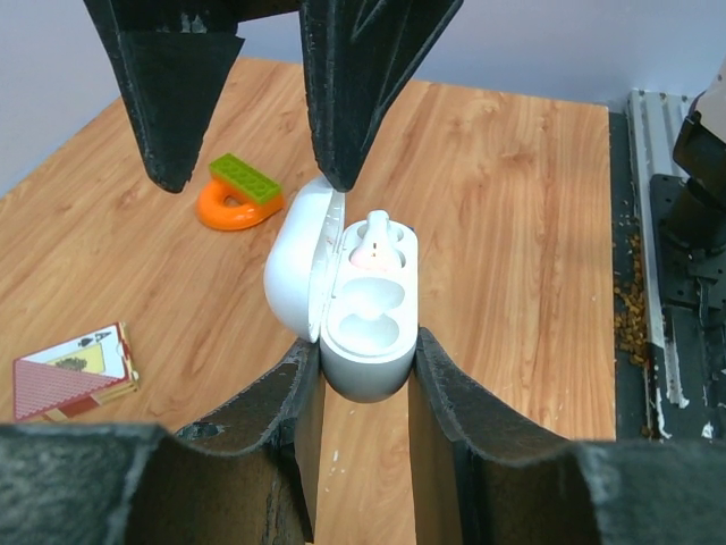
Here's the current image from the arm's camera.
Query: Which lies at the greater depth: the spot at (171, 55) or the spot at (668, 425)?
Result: spot at (668, 425)
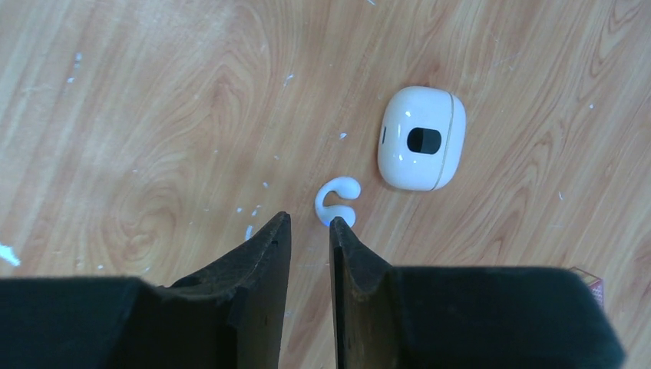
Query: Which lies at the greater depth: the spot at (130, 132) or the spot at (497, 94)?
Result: spot at (497, 94)
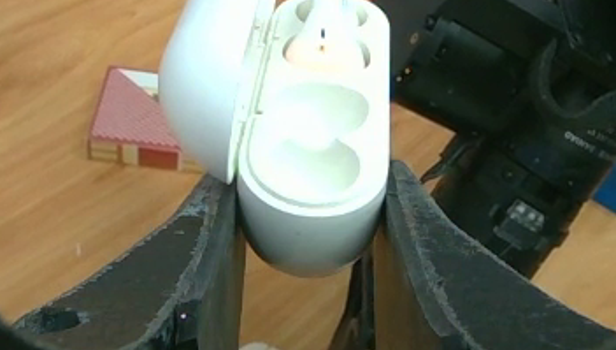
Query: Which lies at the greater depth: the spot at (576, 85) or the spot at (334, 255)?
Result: spot at (576, 85)
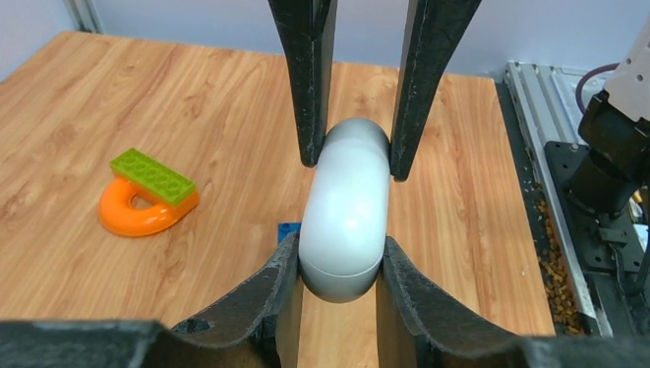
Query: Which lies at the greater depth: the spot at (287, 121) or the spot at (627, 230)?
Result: spot at (287, 121)
